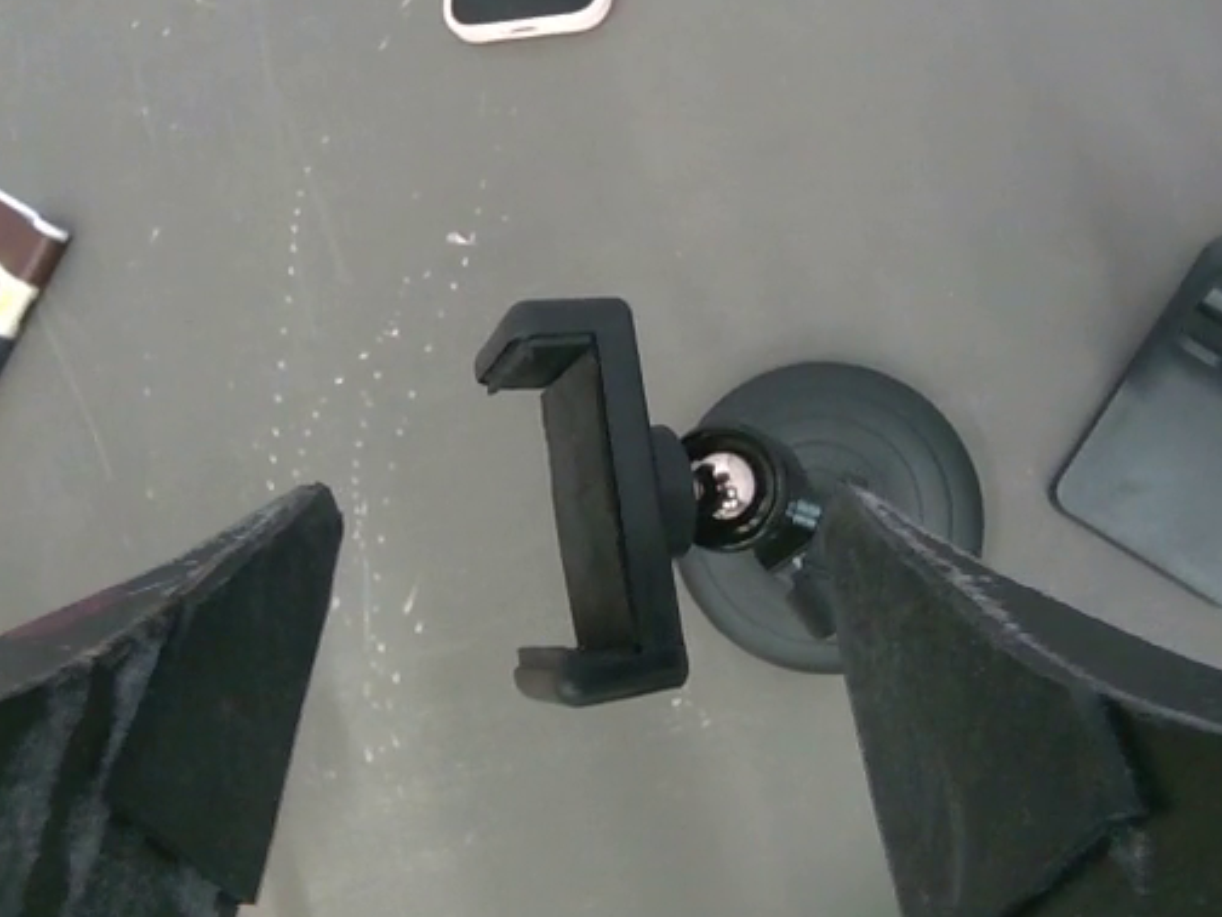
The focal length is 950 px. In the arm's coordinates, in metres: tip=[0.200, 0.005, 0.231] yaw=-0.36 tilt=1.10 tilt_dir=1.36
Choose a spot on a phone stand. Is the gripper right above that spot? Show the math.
Phone stand: at (726, 498)
Going straight down, the gripper lands at: (619, 510)
Offset right in the image ≈ 0.016 m
Offset up in the image ≈ 0.004 m
Image right, in the arm's axes = (cos(yaw), sin(yaw)) = (cos(-0.36), sin(-0.36)) = (0.936, -0.352)
Image up, in the arm's axes = (-sin(yaw), cos(yaw)) = (0.352, 0.936)
Move = offset right * image right + offset up * image up = 0.016 * (0.936, -0.352) + 0.004 * (0.352, 0.936) = (0.016, -0.002) m
Target = tip + move = (0.200, 0.005) + (0.016, -0.002) = (0.216, 0.003) m
Distance to move = sqrt(0.016^2 + (-0.002)^2) = 0.016 m
Lined up (within 0.02 m)? 0.016 < 0.02, so yes
